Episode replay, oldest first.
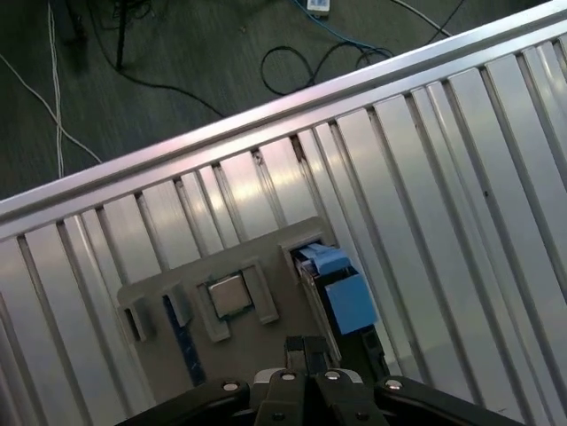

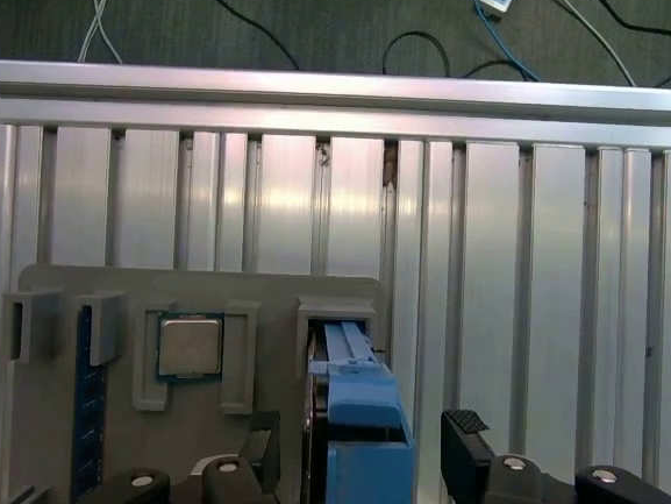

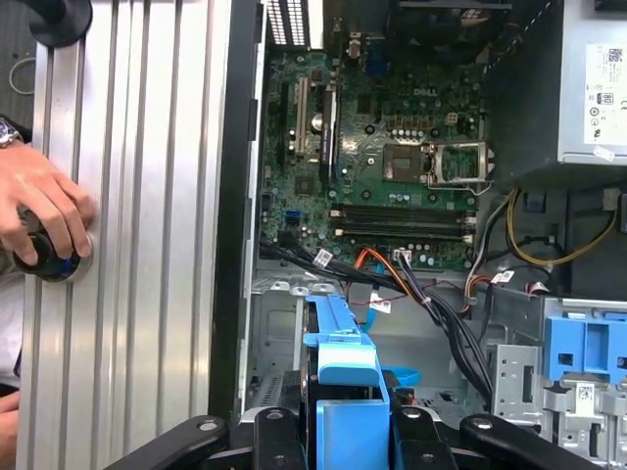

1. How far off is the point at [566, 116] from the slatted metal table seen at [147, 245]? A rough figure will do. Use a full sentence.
The distance of the slatted metal table seen at [147, 245] from the point at [566, 116] is about 44 centimeters.
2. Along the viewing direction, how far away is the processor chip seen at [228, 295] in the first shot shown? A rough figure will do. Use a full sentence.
The camera is separated from the processor chip seen at [228, 295] in the first shot shown by 32 centimeters.
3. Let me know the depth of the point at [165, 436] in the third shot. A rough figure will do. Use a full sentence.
Along the camera's viewing axis, the point at [165, 436] in the third shot is 10 centimeters out.
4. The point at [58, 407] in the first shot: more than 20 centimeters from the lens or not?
yes
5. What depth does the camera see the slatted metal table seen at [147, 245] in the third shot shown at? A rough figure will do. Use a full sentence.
The depth of the slatted metal table seen at [147, 245] in the third shot shown is 47 centimeters.
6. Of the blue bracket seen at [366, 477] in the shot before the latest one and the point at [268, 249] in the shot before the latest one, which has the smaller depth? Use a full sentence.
The nearer to the camera, of the blue bracket seen at [366, 477] in the shot before the latest one and the point at [268, 249] in the shot before the latest one, is the blue bracket seen at [366, 477] in the shot before the latest one.
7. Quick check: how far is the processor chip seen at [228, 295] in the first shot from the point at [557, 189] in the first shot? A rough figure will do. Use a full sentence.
In the real scene, the processor chip seen at [228, 295] in the first shot and the point at [557, 189] in the first shot are separated by 34 centimeters, point to point.
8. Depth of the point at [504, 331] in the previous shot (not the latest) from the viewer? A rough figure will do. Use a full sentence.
The point at [504, 331] in the previous shot (not the latest) is at a depth of 27 centimeters.
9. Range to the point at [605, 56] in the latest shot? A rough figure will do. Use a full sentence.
The distance between the lens and the point at [605, 56] in the latest shot is 30 centimeters.
